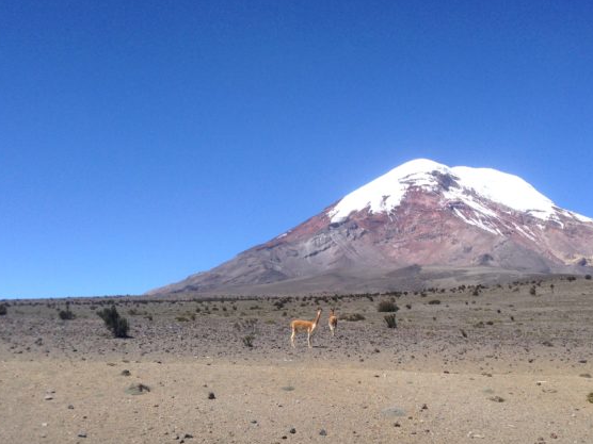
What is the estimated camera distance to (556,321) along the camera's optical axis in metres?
32.2

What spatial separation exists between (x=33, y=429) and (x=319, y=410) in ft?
14.6

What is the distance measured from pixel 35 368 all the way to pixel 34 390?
203 centimetres

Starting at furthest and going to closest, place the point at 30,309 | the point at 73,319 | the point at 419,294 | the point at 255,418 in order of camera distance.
the point at 419,294, the point at 30,309, the point at 73,319, the point at 255,418

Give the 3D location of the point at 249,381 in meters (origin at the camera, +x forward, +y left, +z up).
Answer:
(13.58, 0.93, -3.15)

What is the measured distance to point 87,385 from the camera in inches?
501

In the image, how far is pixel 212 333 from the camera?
28.0 metres

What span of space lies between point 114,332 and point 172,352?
22.4 feet

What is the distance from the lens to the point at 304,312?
152 feet

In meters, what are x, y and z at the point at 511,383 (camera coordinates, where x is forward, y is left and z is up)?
(13.87, -4.36, -3.29)

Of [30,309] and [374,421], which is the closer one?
[374,421]

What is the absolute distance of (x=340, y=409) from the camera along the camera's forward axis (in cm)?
1158

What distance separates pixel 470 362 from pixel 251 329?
13.4 m

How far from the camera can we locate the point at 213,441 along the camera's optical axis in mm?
9871

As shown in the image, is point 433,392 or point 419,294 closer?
point 433,392

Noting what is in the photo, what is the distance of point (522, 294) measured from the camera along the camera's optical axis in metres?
50.0

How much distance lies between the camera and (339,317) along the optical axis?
1511 inches

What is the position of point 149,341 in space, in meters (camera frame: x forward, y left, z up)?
(24.60, 5.20, -4.25)

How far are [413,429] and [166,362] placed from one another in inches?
343

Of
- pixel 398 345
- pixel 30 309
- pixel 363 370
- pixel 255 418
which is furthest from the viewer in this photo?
pixel 30 309

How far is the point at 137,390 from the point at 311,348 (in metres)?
10.4

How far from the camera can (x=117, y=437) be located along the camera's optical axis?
9890mm

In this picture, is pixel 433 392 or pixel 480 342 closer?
pixel 433 392
